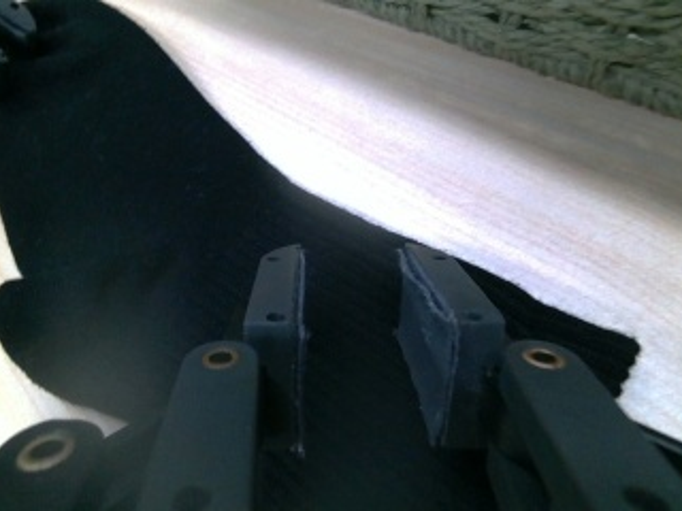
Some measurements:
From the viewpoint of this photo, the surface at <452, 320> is 7.1 centimeters away.
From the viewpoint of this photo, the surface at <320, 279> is 10.4 centimeters away.
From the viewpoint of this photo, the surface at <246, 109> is 14.9 centimeters away.
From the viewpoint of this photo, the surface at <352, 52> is 14.9 centimeters away.
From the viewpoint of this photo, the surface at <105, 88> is 16.4 centimeters away.
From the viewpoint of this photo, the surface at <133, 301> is 11.5 centimeters away.
